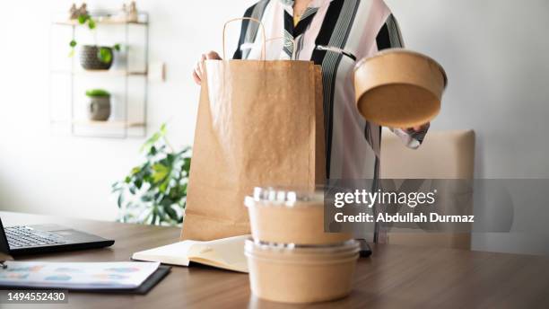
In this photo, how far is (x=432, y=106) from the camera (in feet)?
2.76

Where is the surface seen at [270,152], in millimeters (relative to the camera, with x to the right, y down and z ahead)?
(-7, -4, 1051)

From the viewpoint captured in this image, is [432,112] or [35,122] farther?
[35,122]

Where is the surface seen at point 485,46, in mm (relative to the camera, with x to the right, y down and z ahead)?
(800, -409, 2455)

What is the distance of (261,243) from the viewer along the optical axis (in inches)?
30.6

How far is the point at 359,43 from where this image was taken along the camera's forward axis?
149 centimetres

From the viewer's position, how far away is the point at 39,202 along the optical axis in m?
3.82

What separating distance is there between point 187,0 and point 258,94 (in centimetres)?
233

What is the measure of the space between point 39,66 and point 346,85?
2757 millimetres

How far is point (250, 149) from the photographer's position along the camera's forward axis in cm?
106

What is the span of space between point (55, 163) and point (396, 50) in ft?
10.9

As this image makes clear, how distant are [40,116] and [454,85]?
94.7 inches

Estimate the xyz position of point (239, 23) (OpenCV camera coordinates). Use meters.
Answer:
(-0.17, -0.61, 3.04)

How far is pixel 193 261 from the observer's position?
96cm

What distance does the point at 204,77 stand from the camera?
113 centimetres

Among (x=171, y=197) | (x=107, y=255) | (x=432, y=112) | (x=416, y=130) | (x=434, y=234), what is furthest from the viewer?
(x=171, y=197)

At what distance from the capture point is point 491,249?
8.20ft

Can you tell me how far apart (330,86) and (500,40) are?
4.04ft

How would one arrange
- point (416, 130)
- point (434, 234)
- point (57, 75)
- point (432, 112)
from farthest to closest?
point (57, 75) > point (434, 234) > point (416, 130) > point (432, 112)

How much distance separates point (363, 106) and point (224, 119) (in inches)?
12.2

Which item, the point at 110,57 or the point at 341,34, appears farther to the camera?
the point at 110,57

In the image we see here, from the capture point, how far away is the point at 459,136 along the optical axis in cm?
219

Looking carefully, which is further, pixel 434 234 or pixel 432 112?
pixel 434 234
